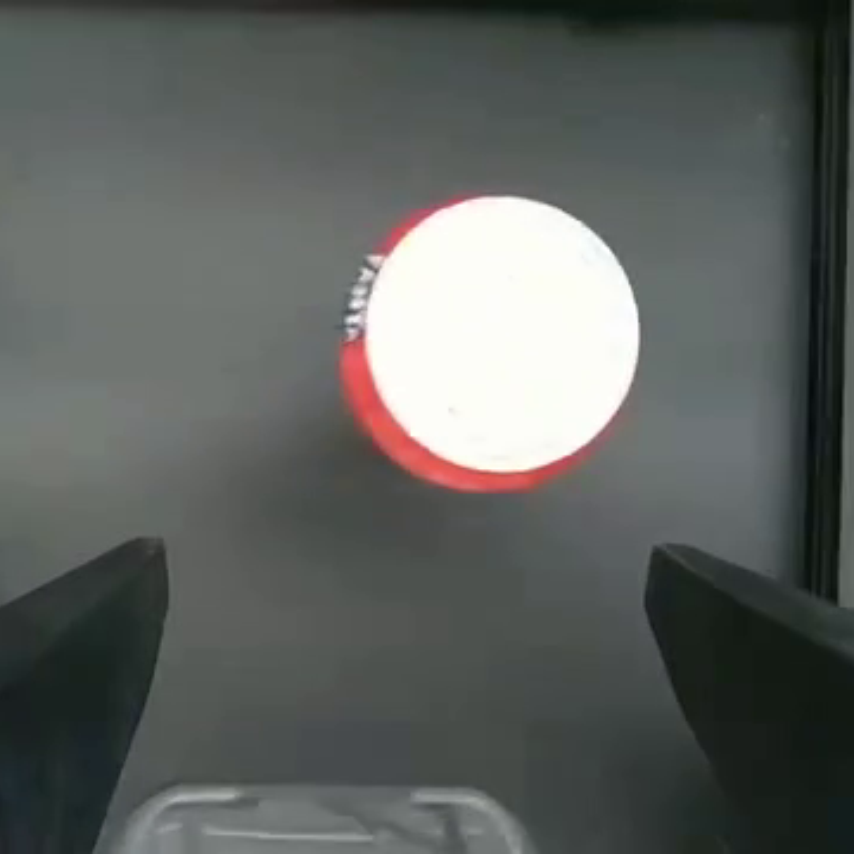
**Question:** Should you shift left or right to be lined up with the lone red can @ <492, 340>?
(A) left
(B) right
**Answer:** (B)

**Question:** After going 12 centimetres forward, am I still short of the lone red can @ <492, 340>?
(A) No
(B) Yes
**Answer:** (A)

